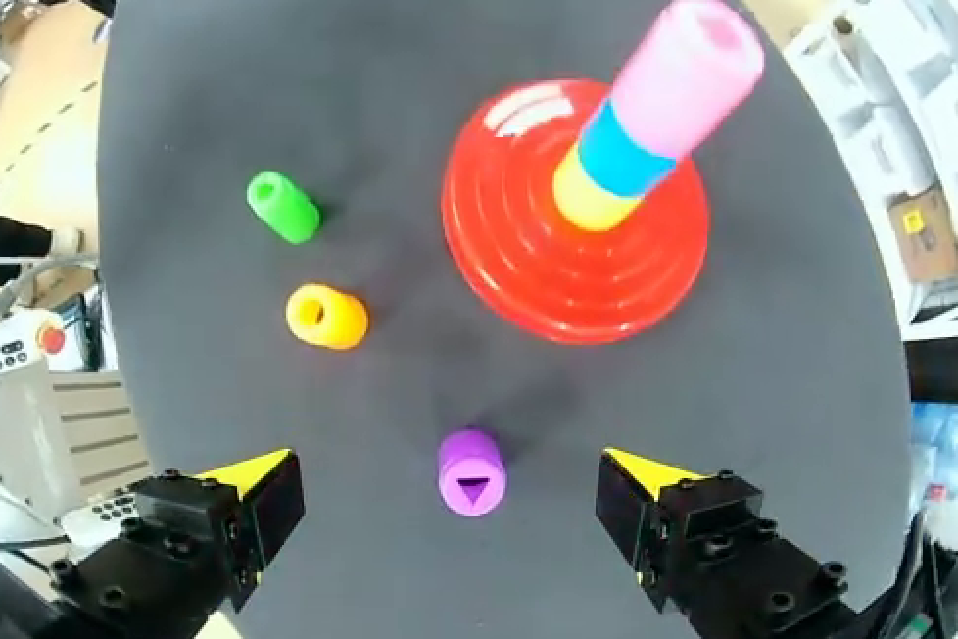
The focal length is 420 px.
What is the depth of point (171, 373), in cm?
23.4
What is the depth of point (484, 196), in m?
0.222
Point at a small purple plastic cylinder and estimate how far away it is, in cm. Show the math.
Pixel: (473, 473)
Edges: (439, 473), (504, 473)
Span in pixels = 504 - 439 = 65 px
Real span ≈ 2.9 cm
Depth = focal length × real span / span in pixels = 420 × 2.9 / 65 = 18.7 cm
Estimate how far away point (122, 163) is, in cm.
25.1
